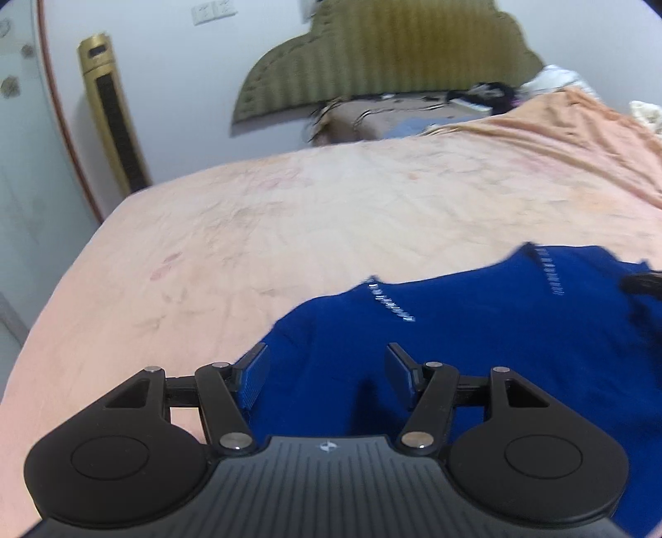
(1) depth from camera for the gold tower fan at (116, 116)
Measure in centimeters.
Solution: Approximately 77 cm.
(2) Estimate the distance between the camera and the pink bed cover at (310, 215). Measure in centimeters.
Solution: Approximately 38 cm.
(3) What's the depth of the spot at pixel (388, 190) in this frame, in centimeters?
Solution: Approximately 41 cm.
(4) How far do you reckon the gold tower fan at (116, 116) is from the pink bed cover at (310, 215), in centimeters?
Solution: Approximately 93 cm.
(5) Is it the spot at pixel (349, 71) or the spot at pixel (140, 214) that's closer to the camera?
Solution: The spot at pixel (140, 214).
(6) I'd like the distance from the camera to the spot at pixel (133, 111). Measure in centimeters.
Solution: Approximately 96 cm.
